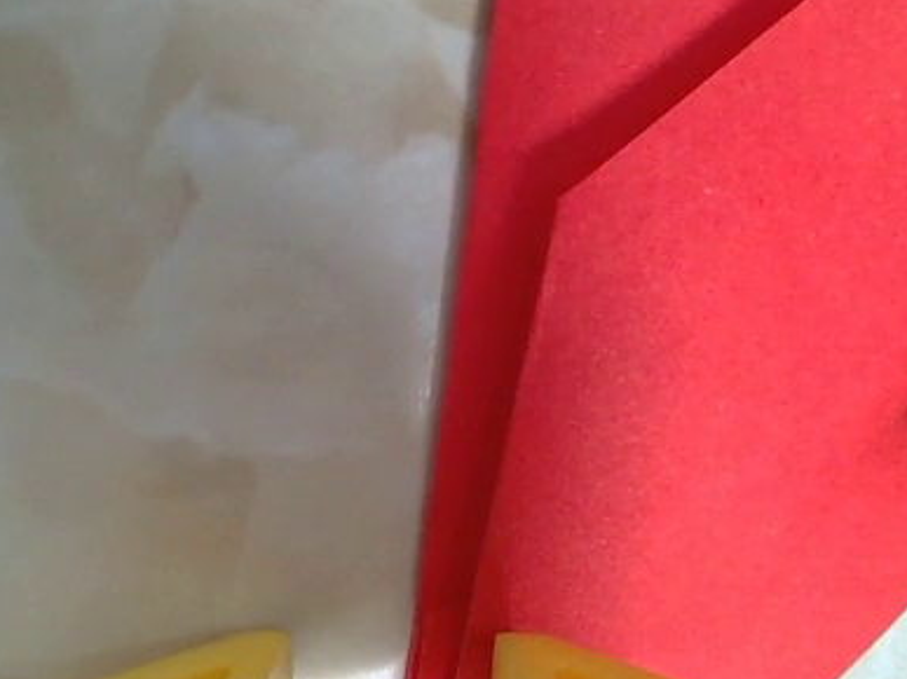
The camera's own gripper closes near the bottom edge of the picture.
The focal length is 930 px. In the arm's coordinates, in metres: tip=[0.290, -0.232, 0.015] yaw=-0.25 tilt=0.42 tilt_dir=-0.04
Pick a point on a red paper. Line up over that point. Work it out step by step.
Red paper: pixel (807, 319)
Going straight down, the gripper lands at: (383, 654)
Offset right in the picture ≈ 0.046 m
Offset up in the picture ≈ 0.032 m
Picture right, in the arm's axes = (cos(yaw), sin(yaw)) = (cos(-0.25), sin(-0.25)) = (0.969, -0.247)
Picture up, in the arm's axes = (-sin(yaw), cos(yaw)) = (0.247, 0.969)
Move = offset right × picture right + offset up × picture up = 0.046 × (0.969, -0.247) + 0.032 × (0.247, 0.969) = (0.052, 0.020) m
Goal = tip + move = (0.290, -0.232) + (0.052, 0.020) = (0.342, -0.212) m
Distance to move = √(0.052² + 0.020²) = 0.056 m
Lined up to begin with (within 0.02 m)? 0.056 ≥ 0.02, so no
